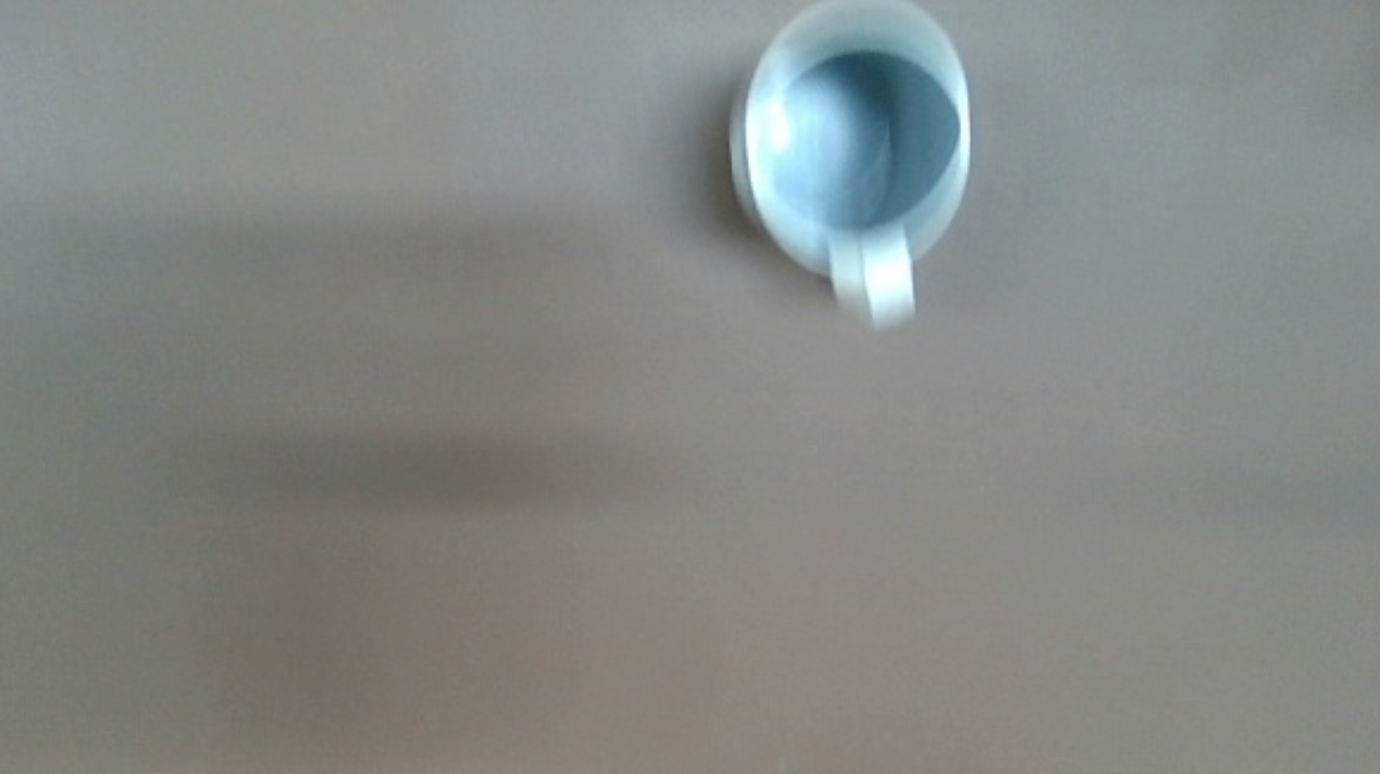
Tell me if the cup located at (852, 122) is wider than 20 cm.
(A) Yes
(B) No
B
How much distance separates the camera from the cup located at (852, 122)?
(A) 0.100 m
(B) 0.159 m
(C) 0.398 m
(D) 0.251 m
C
